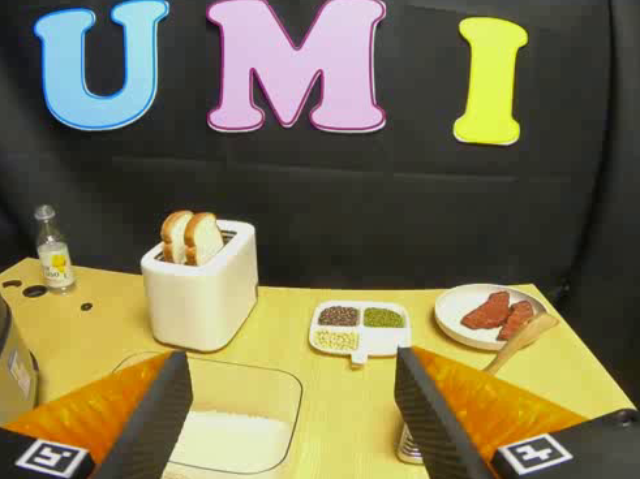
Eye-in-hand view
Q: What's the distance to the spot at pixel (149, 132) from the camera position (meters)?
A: The spot at pixel (149, 132) sits about 0.771 m away.
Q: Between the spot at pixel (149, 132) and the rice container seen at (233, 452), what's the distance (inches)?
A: About 27.0 in.
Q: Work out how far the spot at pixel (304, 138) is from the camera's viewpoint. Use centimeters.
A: Depth: 80.1 cm.
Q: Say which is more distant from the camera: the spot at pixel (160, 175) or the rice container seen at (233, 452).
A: It would be the spot at pixel (160, 175).
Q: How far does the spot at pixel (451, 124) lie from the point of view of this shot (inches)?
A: Close to 32.0 in.
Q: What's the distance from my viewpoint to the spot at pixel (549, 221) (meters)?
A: Its depth is about 0.922 m.
